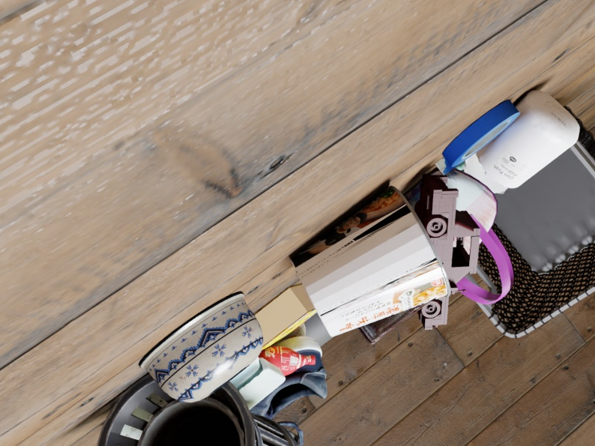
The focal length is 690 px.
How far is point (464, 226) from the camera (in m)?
0.809
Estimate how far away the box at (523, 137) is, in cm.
81.5
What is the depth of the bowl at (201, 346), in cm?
64.3
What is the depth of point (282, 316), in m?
0.914
